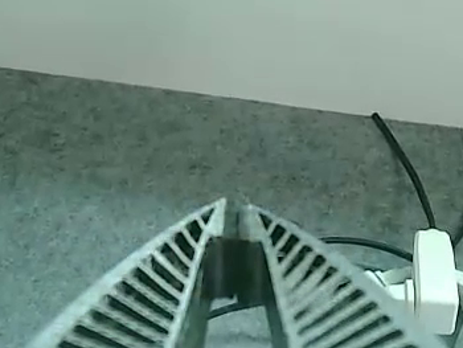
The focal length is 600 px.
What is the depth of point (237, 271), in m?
0.110
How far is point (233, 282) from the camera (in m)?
0.111
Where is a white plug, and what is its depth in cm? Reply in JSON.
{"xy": [435, 274], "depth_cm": 30.9}
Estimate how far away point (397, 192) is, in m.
0.412
